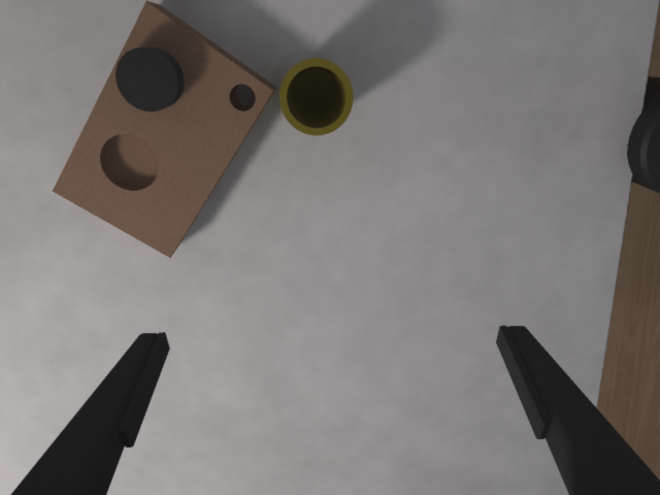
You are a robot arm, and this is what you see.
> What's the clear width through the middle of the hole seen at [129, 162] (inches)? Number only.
1.7
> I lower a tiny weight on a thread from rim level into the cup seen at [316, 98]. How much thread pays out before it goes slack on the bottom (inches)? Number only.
2.0
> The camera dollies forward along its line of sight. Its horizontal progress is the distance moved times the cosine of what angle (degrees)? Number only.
67
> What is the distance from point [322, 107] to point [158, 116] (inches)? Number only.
4.7
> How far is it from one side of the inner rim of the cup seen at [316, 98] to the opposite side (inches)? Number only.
1.5
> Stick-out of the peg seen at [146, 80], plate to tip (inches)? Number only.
0.7
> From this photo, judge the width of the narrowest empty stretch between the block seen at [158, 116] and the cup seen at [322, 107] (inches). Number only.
0.2
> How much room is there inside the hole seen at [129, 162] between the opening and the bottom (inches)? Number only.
0.4
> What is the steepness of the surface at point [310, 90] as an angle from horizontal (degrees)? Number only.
0
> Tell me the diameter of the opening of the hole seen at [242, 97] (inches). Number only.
0.7
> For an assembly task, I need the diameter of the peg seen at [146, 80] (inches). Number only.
1.6
